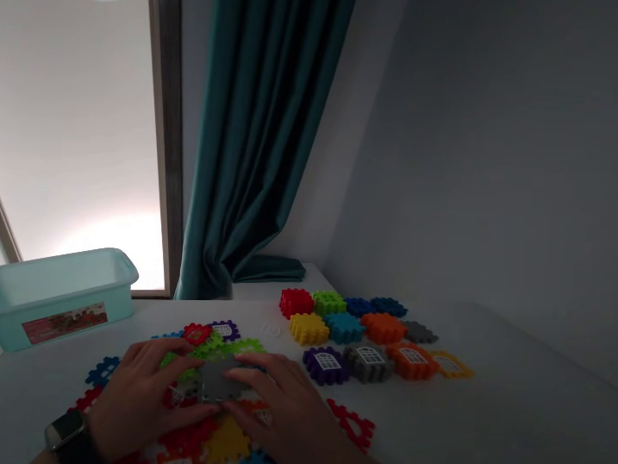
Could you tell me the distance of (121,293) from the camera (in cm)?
40.7

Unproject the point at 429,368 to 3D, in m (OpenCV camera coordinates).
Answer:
(0.162, 0.263, 0.490)

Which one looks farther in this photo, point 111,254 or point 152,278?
point 152,278

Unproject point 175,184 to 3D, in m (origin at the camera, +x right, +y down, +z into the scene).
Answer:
(-0.502, -0.245, 0.946)

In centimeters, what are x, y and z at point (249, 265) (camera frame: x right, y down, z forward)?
(-24.8, 19.7, 117.2)

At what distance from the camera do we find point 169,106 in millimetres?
781

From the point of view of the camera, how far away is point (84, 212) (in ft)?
3.516

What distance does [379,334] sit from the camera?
544mm

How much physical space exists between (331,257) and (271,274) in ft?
1.024

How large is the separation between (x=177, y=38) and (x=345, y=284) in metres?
1.321

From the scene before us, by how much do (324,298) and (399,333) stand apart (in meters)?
0.132

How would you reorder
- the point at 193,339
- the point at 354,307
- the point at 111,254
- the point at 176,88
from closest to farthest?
the point at 193,339 → the point at 111,254 → the point at 354,307 → the point at 176,88

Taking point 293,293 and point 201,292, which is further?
point 201,292

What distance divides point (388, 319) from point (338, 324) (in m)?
0.091

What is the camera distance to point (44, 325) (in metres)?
0.323

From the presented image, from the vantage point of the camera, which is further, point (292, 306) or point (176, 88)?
point (176, 88)

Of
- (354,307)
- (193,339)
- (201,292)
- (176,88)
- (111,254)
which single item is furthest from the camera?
(201,292)

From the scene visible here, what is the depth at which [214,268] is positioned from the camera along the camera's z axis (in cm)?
109.8

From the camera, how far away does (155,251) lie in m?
1.237

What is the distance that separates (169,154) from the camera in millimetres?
875

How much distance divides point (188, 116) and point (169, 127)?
0.269 ft

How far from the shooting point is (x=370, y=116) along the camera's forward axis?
106.7cm

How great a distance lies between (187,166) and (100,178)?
0.474 meters
